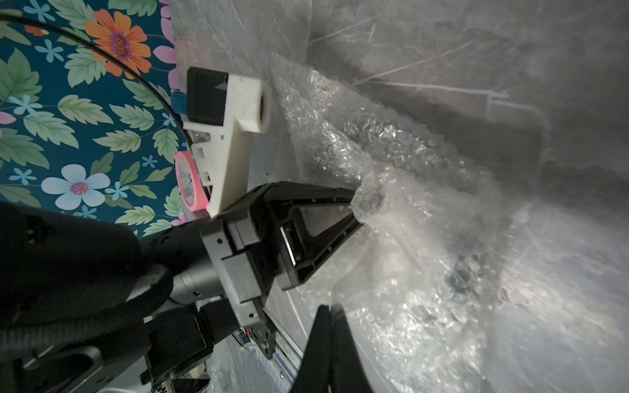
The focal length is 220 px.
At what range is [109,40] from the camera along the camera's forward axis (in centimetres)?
42.1

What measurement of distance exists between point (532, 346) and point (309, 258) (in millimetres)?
135

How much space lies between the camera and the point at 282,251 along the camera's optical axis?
149 mm

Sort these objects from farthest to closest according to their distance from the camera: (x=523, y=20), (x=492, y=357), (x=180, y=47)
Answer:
1. (x=180, y=47)
2. (x=492, y=357)
3. (x=523, y=20)

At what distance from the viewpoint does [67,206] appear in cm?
45.6

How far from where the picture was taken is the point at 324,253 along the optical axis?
0.536ft

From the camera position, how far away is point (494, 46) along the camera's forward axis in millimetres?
112

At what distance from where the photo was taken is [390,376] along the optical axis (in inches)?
7.38

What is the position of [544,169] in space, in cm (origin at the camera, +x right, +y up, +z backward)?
(11.1, 1.1, -10.7)

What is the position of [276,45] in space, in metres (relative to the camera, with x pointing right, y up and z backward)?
(-0.040, 0.138, -0.217)

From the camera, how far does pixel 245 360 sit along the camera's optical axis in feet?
1.478

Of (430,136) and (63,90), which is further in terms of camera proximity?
(63,90)

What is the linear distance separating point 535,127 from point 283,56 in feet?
0.651

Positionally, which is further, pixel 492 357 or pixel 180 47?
pixel 180 47

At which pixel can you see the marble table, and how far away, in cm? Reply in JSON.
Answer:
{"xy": [425, 33], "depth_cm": 13.1}

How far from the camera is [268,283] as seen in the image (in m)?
0.139

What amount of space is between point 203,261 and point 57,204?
54.4 centimetres

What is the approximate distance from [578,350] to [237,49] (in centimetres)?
36.4
